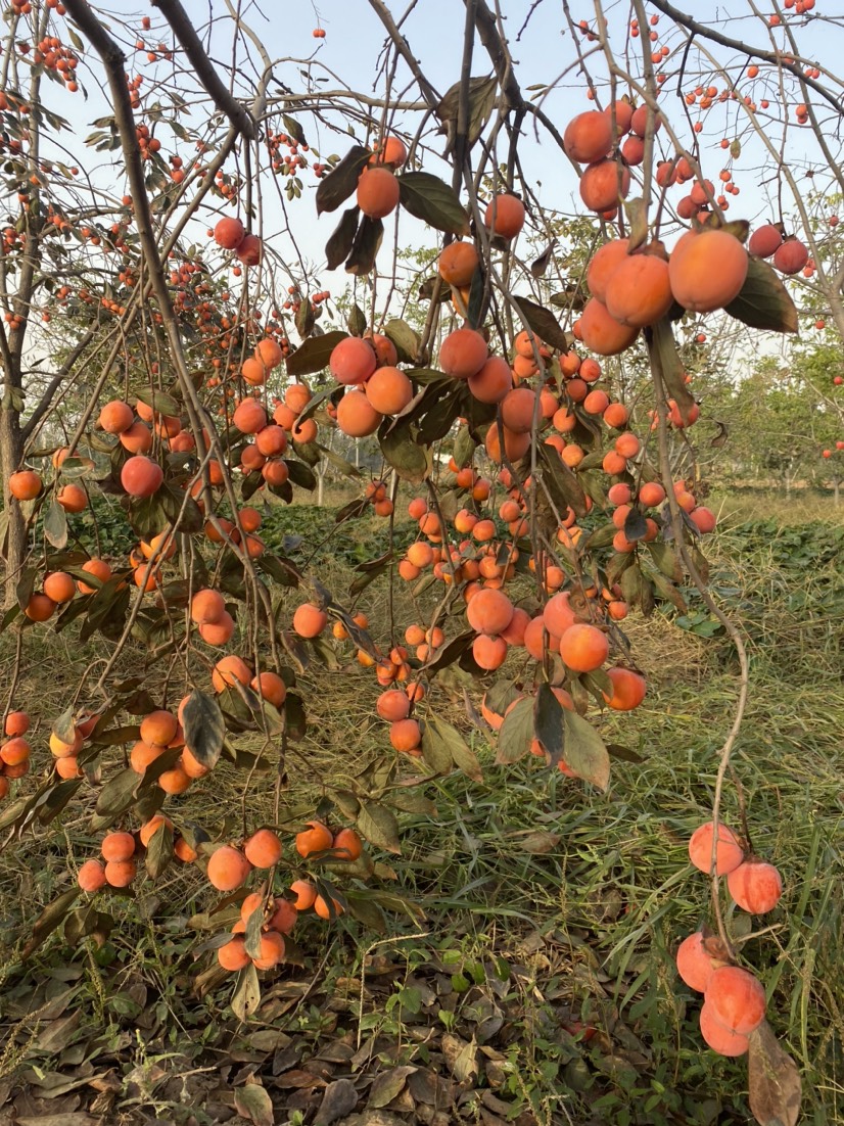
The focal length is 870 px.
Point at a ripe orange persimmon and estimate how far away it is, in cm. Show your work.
Position in the image: (707, 269)
Endpoints: (688, 308), (725, 232)
Apparent size = √((725 - 688)² + (308 - 232)²) = 85 px
True size ≈ 6.0 cm
Distance = focal length · true size / apparent size = 870 · 6.0 / 85 = 61.4 cm
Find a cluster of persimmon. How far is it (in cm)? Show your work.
Position in the image: (710, 951)
Endpoints: (723, 1052), (729, 828)
Apparent size = √((729 - 723)² + (1052 - 828)²) = 224 px
True size ≈ 21.5 cm
Distance = focal length · true size / apparent size = 870 · 21.5 / 224 = 83.5 cm
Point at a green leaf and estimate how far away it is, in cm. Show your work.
Position in the image: (669, 365)
Endpoints: (655, 323), (688, 421)
Apparent size = √((688 - 655)² + (421 - 323)²) = 103 px
True size ≈ 7.8 cm
Distance = focal length · true size / apparent size = 870 · 7.8 / 103 = 65.9 cm
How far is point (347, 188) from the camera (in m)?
0.924
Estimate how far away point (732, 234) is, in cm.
64.2
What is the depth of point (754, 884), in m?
0.851
